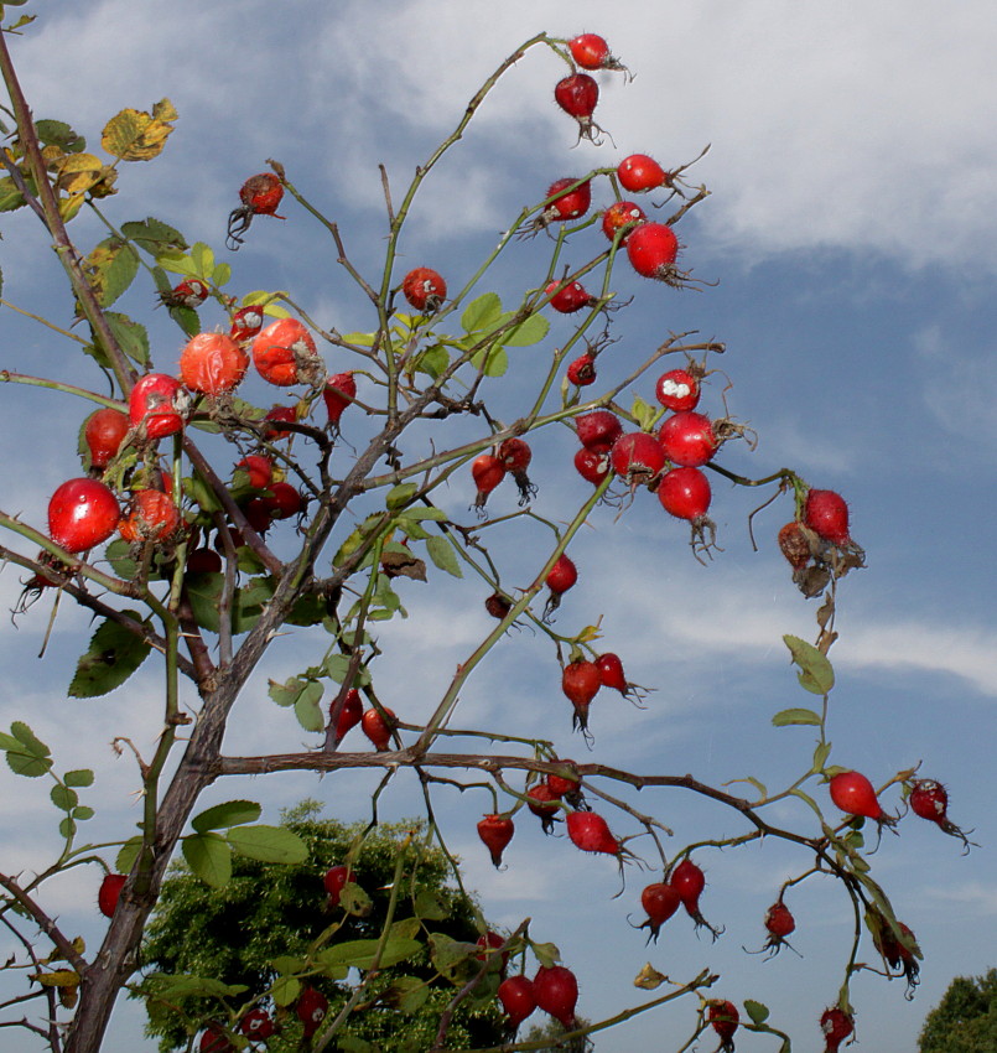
1. In actual size, not how it looks in the picture, is the rose hip cluster at pixel (167, 418) or the yellowing leaf at pixel (139, 133) bigger?
the rose hip cluster
2. The yellowing leaf at pixel (139, 133): how wide, in mm? Roughly is fine. Spell it out.
seventeen millimetres
3. What's the biggest dimension of the rose hip with dried sepal at pixel (691, 892), in mm? Roughly is fine. Spell it out.
twenty-eight millimetres
